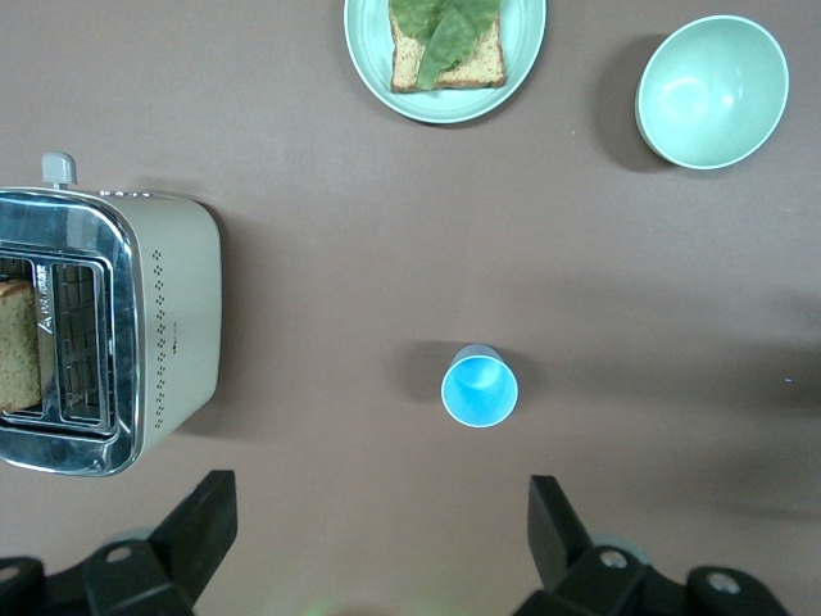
If I put my fingers on the left side of the toaster, from the camera's view, are they between the toaster and the brighter blue cup? no
Would a sideways shift to the camera's right take the gripper toward or away from the toaster? away from
